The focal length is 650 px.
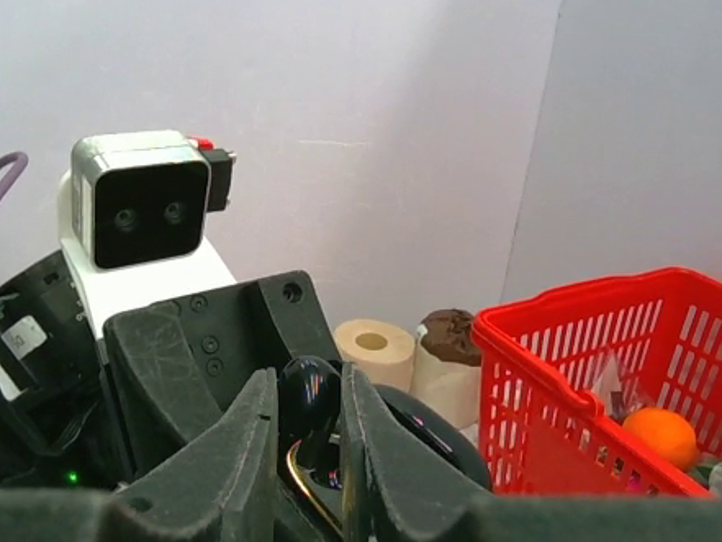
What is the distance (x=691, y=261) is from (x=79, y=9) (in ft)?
2.387

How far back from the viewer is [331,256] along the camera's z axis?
0.889m

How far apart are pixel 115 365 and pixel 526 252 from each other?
2.895 feet

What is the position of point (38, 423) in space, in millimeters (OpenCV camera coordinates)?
(-150, 71, 286)

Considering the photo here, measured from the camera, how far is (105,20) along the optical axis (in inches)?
25.49

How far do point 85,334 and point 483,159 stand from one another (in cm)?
75.6

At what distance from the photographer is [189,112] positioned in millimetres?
722

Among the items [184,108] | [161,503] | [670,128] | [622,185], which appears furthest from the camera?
[622,185]

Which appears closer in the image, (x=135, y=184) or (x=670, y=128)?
(x=135, y=184)

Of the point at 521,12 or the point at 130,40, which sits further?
the point at 521,12

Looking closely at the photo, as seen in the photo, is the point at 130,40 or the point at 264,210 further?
the point at 264,210

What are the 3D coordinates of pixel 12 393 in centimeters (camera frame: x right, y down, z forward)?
(-16.6, 5.8, 29.1)

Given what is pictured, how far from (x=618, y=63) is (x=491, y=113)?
0.166 metres

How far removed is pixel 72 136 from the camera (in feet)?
2.219

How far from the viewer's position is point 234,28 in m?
0.708

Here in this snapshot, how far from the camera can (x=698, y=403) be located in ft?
2.464

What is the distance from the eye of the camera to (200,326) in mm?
218

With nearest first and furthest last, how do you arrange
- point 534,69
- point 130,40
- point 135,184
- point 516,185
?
point 135,184 < point 130,40 < point 534,69 < point 516,185

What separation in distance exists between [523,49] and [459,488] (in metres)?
0.892

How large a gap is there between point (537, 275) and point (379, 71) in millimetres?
399

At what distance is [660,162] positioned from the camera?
2.604ft

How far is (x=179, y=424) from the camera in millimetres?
182

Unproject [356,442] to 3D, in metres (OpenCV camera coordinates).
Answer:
(-0.001, 0.026, 0.098)
